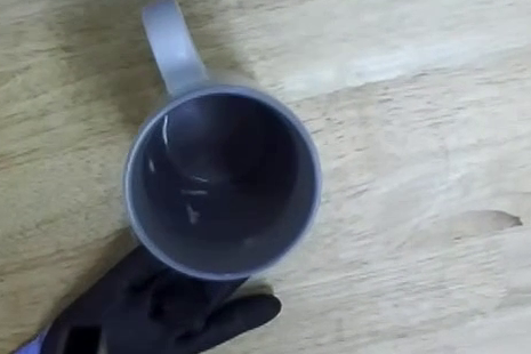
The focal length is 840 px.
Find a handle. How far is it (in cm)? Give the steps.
Location: (171, 46)
Endpoints: (154, 1), (190, 88)
Size in the image = √((190 - 154)² + (88 - 1)²) = 94 px
True size ≈ 4.0 cm
Distance = focal length × true size / size in the image = 840 × 4.0 / 94 = 35.7 cm
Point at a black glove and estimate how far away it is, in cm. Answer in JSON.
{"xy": [167, 314], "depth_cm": 49.4}
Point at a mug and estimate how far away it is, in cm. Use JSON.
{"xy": [223, 169], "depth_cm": 47.6}
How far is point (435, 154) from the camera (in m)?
0.478
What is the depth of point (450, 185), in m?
0.485
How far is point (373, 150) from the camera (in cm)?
47.8
